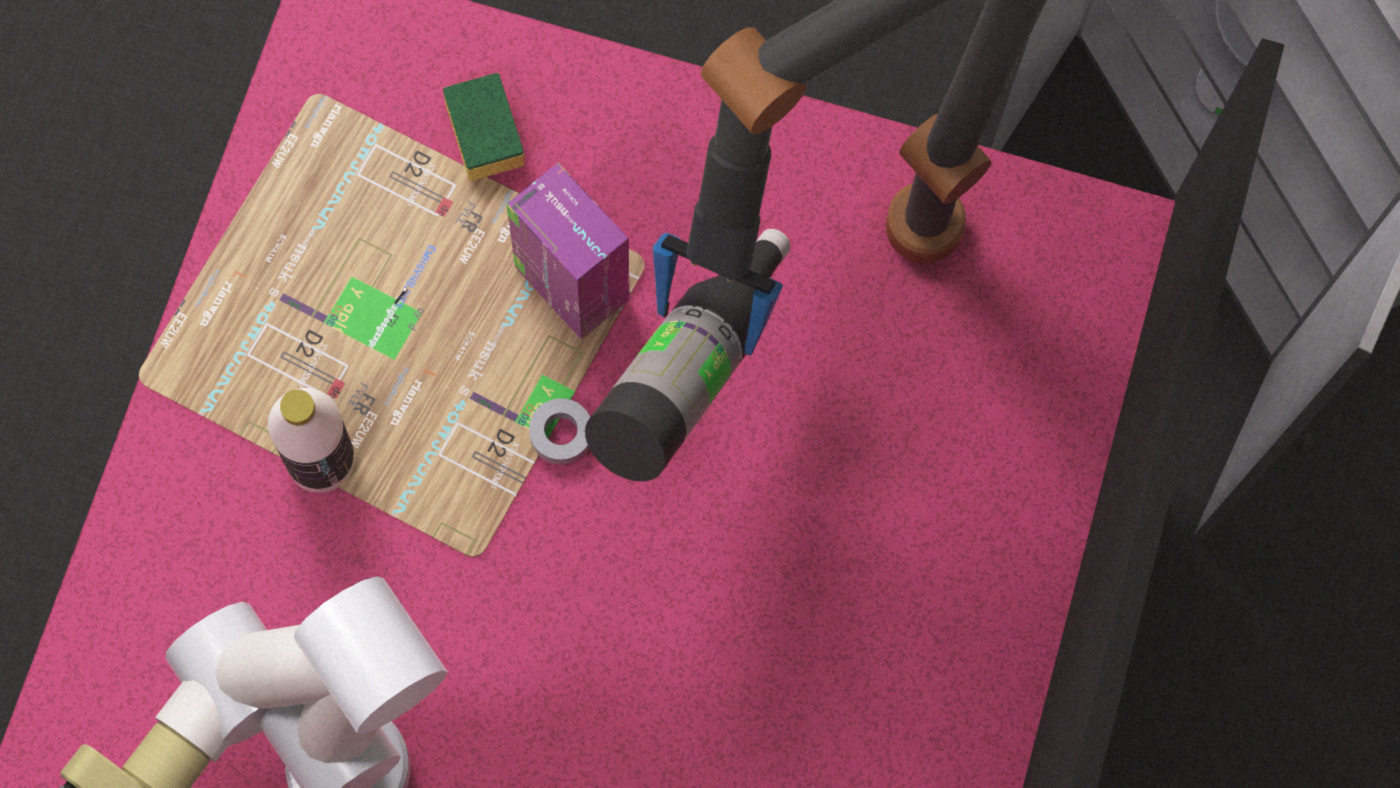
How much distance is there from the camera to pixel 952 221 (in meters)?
2.519

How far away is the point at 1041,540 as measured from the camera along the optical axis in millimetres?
2466

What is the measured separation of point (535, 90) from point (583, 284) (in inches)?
11.94

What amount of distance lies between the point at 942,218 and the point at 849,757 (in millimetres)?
514

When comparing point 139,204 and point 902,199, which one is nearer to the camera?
point 902,199

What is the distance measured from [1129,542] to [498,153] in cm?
76.4

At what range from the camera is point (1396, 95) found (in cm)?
277.3

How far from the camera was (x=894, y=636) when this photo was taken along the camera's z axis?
243.6 cm

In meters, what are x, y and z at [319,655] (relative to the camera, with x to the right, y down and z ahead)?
(-0.296, 0.204, 2.029)

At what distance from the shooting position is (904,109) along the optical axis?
343.7 centimetres

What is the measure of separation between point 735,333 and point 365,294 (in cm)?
44.0

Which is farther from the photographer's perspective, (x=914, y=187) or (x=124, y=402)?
(x=124, y=402)

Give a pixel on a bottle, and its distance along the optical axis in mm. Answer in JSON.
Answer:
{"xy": [678, 372], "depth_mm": 2204}

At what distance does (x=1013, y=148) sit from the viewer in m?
3.424

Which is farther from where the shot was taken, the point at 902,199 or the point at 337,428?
the point at 902,199

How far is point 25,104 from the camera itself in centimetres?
341.0

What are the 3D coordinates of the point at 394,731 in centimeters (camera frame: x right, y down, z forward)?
(-27.7, 30.6, 236.5)

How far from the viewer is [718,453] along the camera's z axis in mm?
2483
